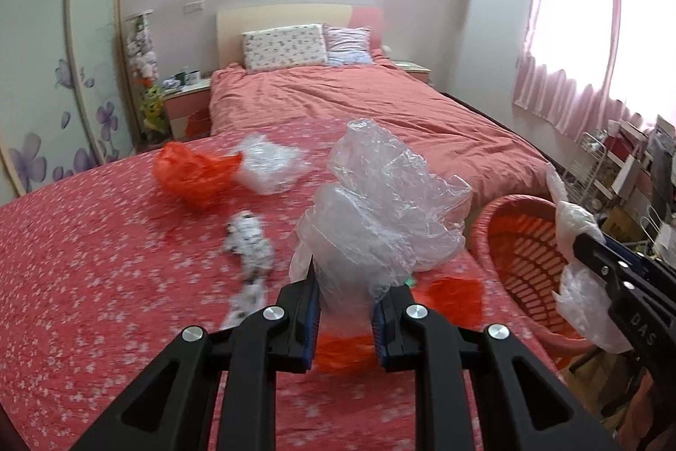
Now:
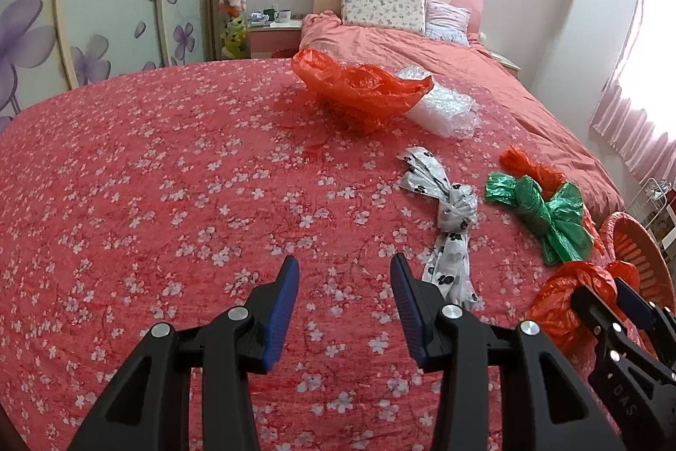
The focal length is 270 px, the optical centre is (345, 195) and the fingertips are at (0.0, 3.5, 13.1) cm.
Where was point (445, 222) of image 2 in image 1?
[244, 273]
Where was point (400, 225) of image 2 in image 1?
[218, 279]
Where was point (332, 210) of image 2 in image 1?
[177, 276]
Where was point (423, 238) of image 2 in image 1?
[234, 286]
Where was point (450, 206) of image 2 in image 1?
[248, 259]
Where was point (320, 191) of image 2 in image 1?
[171, 265]
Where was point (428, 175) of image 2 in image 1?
[240, 236]
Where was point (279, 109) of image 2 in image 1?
[153, 203]
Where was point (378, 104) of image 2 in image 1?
[200, 190]
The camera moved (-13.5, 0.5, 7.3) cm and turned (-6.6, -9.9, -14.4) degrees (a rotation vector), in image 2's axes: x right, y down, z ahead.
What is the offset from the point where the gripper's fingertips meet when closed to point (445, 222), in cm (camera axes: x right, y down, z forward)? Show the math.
In image 1: (244, 273)
Lens distortion: too large to triangulate
Estimated depth: about 18.0 cm
Right of the camera: about 7.1 cm
Down from the camera: about 1.9 cm
From the fingertips = (right, down, depth) - fingertips = (7.1, 1.9, 18.0) - (0.0, 3.5, 13.1) = (7.1, -1.6, 4.9) cm
Between the fingers? no
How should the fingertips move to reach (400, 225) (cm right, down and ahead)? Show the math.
In image 1: (218, 279)
Lens distortion: too large to triangulate
Estimated depth: about 19.0 cm
Right of the camera = (x - centre x) * depth / focal length = (400 - 345) * 19.0 / 270 = 3.9 cm
Down from the camera = (y - centre y) * depth / focal length = (225 - 195) * 19.0 / 270 = 2.1 cm
From the fingertips = (right, down, depth) - fingertips = (3.9, 2.1, 19.0) - (0.0, 3.5, 13.1) = (3.9, -1.4, 5.9) cm
Between the fingers? no
